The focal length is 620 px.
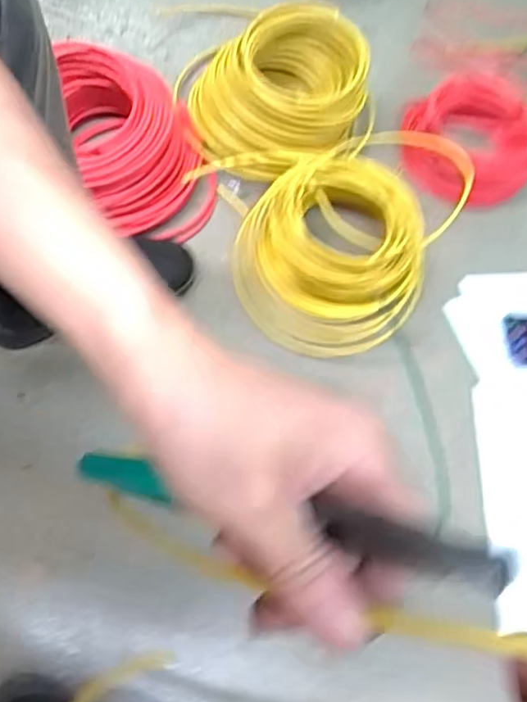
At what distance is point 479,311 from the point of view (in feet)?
2.986

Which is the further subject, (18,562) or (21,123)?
(18,562)

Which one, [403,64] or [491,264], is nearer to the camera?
[491,264]

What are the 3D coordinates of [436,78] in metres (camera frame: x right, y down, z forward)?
(0.287, -0.479, 1.100)

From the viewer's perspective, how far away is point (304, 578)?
8.72 inches

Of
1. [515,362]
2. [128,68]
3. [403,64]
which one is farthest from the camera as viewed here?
[403,64]

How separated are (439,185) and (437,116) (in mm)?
114

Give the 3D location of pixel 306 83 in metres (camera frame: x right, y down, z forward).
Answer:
(0.057, -0.409, 0.930)

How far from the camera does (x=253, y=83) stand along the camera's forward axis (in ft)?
2.686

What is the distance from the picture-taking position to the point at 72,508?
70.1 cm

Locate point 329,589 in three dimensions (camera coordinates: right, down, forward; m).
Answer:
(0.019, 0.079, 0.223)

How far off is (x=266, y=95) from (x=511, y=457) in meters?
0.570

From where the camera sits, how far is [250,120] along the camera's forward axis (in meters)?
0.844

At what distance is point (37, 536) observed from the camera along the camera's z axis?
68.4cm

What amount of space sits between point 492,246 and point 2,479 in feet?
2.432

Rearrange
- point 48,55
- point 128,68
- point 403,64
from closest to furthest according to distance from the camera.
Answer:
point 48,55 → point 128,68 → point 403,64

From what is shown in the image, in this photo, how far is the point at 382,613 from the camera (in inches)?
9.00

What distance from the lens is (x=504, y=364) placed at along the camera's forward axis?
2.919 ft

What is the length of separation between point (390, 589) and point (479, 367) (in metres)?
0.693

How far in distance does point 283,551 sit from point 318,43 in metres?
0.836

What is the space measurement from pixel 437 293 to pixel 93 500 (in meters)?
0.539

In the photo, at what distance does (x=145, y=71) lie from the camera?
79.6 cm

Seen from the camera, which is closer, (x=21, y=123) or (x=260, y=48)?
(x=21, y=123)
